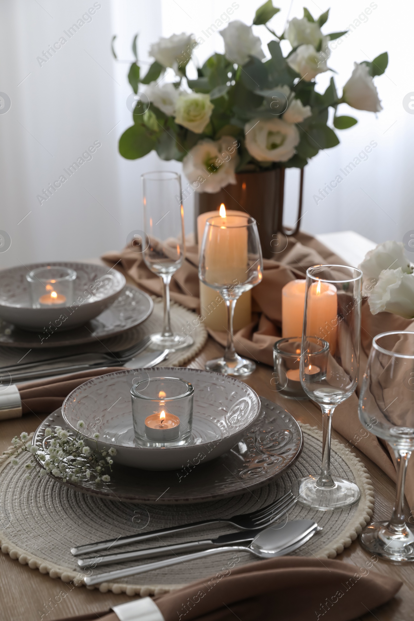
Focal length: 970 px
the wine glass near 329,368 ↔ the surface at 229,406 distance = 16 cm
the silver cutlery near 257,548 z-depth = 83 cm
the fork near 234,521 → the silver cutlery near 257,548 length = 4 cm
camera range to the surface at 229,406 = 100 cm
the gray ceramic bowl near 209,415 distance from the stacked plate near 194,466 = 9 cm
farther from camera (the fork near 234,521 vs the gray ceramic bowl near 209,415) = the gray ceramic bowl
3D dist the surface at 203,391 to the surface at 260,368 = 20 cm
